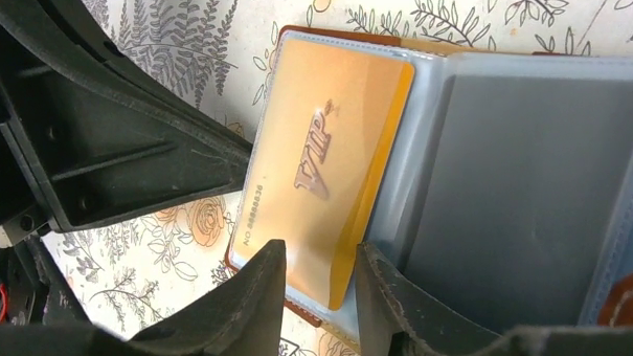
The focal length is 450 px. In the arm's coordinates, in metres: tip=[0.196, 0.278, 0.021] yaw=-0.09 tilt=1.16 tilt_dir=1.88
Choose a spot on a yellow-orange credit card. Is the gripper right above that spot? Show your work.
Yellow-orange credit card: at (340, 89)
Going straight down, the gripper lands at: (324, 252)
Gap right in the image: about 0.008 m
Gap up in the image: about 0.053 m
Image right, in the arm's axes = (cos(yaw), sin(yaw)) = (cos(-0.09), sin(-0.09)) = (0.996, -0.090)
Image up, in the arm's axes = (-sin(yaw), cos(yaw)) = (0.090, 0.996)
Move = gap right * image right + gap up * image up = 0.008 * (0.996, -0.090) + 0.053 * (0.090, 0.996) = (0.013, 0.052) m
Goal = tip + move = (0.196, 0.278) + (0.013, 0.052) = (0.209, 0.330) m
Length of the move = sqrt(0.013^2 + 0.052^2) = 0.054 m
Lined up (within 0.02 m)? 0.054 >= 0.02, so no
